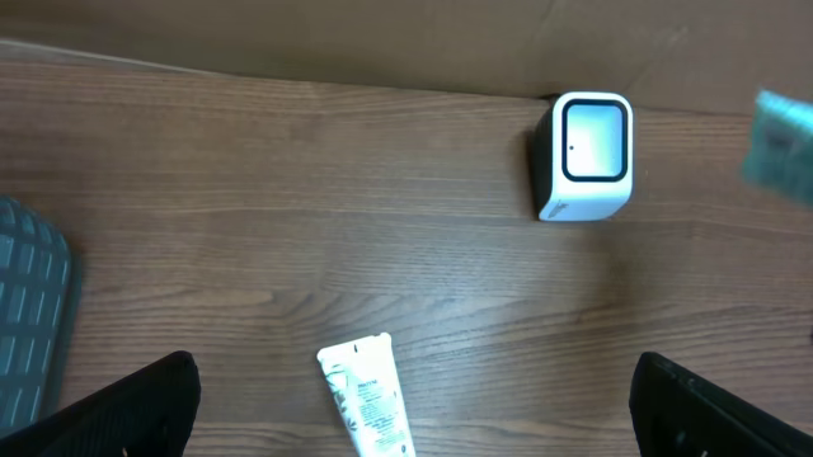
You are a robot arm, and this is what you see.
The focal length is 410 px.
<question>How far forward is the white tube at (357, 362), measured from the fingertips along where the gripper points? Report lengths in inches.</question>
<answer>8.6 inches.</answer>
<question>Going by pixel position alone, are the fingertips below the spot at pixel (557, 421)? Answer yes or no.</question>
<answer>No.</answer>
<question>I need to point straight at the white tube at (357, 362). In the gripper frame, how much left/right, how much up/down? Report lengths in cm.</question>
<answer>Left: 4.8 centimeters, then down: 20.6 centimeters.</answer>
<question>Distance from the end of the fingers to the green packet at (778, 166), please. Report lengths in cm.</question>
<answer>34.0 centimeters.</answer>
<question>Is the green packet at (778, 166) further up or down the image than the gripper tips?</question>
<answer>Up.</answer>
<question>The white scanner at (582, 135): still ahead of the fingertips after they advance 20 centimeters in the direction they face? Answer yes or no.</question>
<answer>Yes.</answer>
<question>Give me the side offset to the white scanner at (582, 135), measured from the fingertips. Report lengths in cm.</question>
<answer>Right: 17.7 centimeters.</answer>
